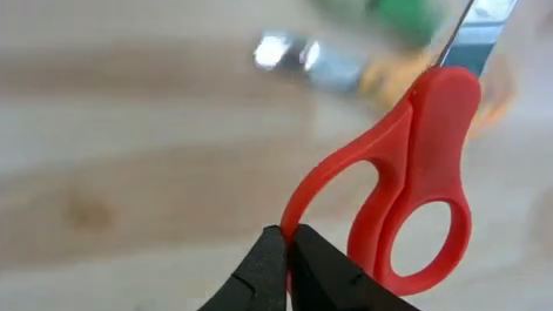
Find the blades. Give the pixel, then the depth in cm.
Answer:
(478,25), 19.4 cm

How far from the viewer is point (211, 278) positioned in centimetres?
17.1

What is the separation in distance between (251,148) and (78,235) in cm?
8.1

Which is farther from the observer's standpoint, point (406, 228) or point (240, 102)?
point (406, 228)

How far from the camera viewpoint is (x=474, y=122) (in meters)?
0.205

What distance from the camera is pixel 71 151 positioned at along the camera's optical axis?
0.463 feet

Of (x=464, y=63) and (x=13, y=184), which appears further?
(x=464, y=63)

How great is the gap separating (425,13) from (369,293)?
0.508 feet

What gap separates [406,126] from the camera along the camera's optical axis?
10.7 cm

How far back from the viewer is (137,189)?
0.500 feet

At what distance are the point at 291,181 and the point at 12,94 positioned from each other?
11.7 centimetres

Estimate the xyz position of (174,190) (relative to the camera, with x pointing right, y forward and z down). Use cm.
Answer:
(-4.3, 15.8, 1.5)

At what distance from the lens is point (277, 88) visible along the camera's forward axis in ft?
0.541

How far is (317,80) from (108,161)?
95 millimetres

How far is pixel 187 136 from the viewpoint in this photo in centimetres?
15.5

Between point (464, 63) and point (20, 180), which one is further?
point (464, 63)

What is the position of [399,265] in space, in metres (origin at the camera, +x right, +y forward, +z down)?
(0.066, 0.207, 0.060)

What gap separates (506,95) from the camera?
0.686 ft
